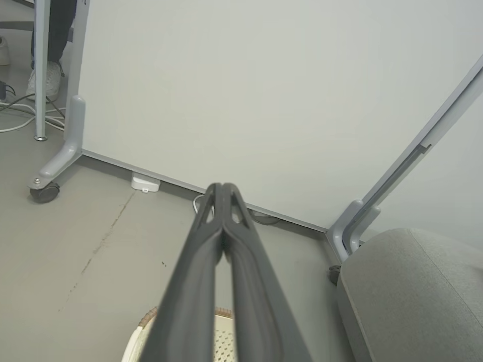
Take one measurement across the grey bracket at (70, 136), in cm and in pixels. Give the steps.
Physical span: about 24.2 cm
Opposite edges: (46, 185), (85, 108)
Apparent span = sqrt((85 - 46)^2 + (185 - 108)^2) = 86 px
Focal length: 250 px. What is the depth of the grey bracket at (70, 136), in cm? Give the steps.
Distance = focal length * physical span / apparent span = 250 * 24.2 / 86 = 70.3 cm
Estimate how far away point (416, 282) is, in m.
0.494
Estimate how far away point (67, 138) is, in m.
0.732
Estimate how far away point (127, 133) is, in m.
0.744
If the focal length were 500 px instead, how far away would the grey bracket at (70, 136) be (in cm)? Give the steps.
Distance = focal length * physical span / apparent span = 500 * 24.2 / 86 = 140.7 cm
